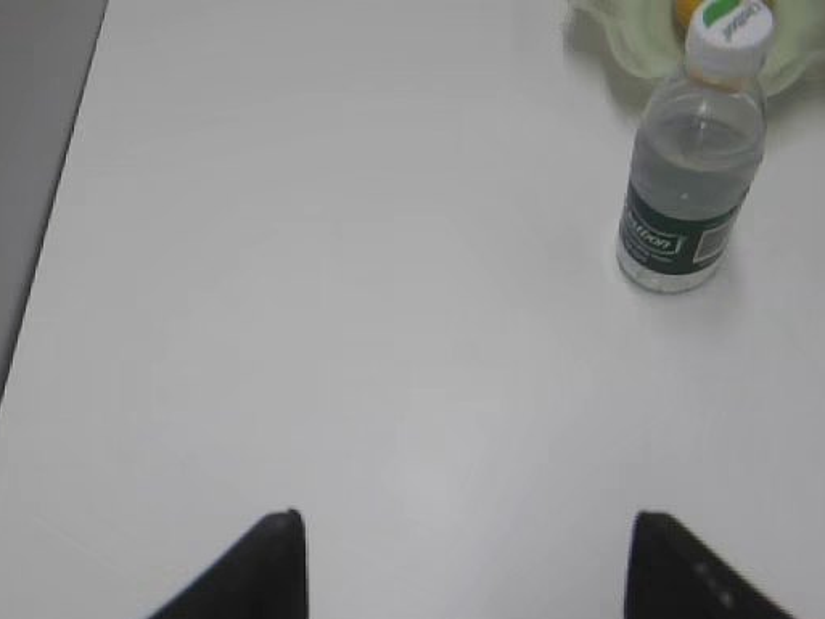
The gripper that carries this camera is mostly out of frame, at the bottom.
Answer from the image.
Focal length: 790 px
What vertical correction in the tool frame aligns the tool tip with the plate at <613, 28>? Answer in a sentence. You'd move 0.090 m up.
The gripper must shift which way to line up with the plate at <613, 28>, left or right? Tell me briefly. Right for the plate at <613, 28>.
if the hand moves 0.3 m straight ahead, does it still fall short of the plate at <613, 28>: Yes
